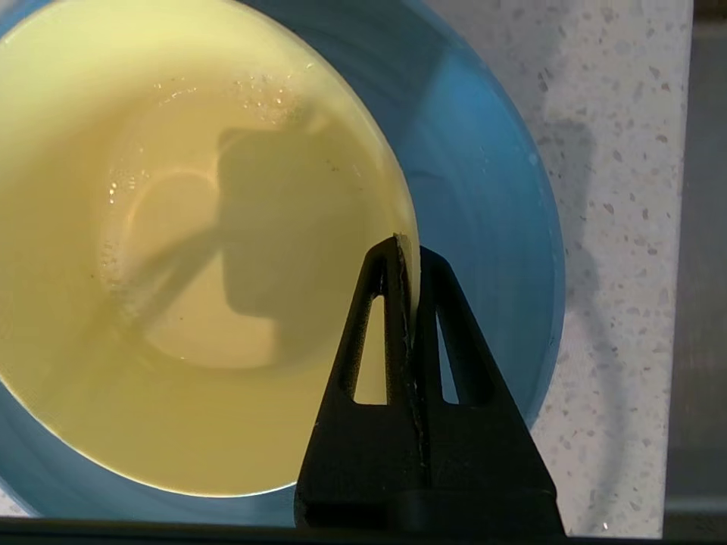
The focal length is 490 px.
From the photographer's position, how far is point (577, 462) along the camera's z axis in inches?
7.24

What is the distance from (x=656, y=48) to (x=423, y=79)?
0.08m

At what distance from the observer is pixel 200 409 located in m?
0.18

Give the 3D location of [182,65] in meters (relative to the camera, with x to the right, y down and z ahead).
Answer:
(-0.053, -0.061, 0.145)

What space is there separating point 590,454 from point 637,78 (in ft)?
0.44

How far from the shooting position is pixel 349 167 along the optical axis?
0.16 metres

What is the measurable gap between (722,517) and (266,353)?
1.472 feet

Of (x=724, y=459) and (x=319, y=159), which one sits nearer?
(x=319, y=159)

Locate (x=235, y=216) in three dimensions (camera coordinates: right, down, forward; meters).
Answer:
(-0.044, -0.019, 0.171)

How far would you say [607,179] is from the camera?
16.9 centimetres

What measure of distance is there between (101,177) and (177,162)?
0.03 metres

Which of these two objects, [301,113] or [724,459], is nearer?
[301,113]

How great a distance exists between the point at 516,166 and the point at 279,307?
0.303 feet

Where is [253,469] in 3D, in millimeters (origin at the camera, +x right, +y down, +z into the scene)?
(-36, 65, 163)

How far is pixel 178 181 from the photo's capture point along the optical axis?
0.558ft

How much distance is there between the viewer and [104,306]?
0.18m

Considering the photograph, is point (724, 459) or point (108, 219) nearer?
point (108, 219)

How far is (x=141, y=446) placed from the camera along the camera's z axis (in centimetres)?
16.7

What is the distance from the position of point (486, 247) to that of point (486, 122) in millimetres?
40

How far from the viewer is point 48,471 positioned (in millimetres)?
188

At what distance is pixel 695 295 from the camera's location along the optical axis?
40.9cm
